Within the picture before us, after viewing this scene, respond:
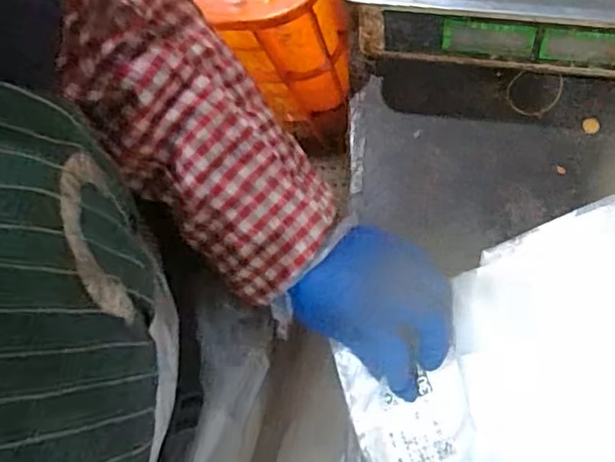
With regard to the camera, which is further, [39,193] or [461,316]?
[461,316]

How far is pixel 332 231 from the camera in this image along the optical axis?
0.369 m

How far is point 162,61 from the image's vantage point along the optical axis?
1.038 ft

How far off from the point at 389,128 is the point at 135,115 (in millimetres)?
187

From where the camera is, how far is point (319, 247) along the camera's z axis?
36.1 cm

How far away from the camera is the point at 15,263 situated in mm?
183

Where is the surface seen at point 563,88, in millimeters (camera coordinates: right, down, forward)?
(196, -108, 409)

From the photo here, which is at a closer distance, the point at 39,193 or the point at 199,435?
the point at 39,193

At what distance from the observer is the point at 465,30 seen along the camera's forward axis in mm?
382

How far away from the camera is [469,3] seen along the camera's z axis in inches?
12.98

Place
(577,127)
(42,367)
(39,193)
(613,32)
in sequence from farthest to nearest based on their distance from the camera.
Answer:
(577,127) > (613,32) > (42,367) > (39,193)

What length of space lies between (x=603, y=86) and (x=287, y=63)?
252 millimetres

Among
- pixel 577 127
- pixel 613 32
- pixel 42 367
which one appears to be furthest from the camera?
pixel 577 127

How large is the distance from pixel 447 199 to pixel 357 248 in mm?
83

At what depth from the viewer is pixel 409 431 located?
39.3cm

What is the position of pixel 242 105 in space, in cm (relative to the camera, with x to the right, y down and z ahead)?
(-3.6, -7.4, 34.8)

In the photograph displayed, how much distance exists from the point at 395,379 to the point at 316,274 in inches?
3.54

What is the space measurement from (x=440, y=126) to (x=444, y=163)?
0.029 metres

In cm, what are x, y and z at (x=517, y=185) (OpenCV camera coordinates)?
(15.4, -3.3, 40.9)

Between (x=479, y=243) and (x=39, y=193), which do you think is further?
(x=479, y=243)

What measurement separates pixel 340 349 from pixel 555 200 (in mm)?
183

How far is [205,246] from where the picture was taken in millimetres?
365

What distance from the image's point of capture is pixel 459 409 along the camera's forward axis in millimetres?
390
